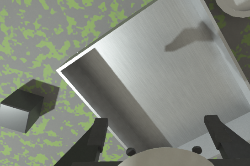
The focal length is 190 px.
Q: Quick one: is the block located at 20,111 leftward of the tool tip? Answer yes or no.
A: Yes
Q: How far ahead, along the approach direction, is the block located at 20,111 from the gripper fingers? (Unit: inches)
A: 2.1 in.
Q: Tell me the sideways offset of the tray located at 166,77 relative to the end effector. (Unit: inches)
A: I'd say 0.8 in to the right.
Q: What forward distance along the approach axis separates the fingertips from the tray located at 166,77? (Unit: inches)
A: Close to 3.2 in.
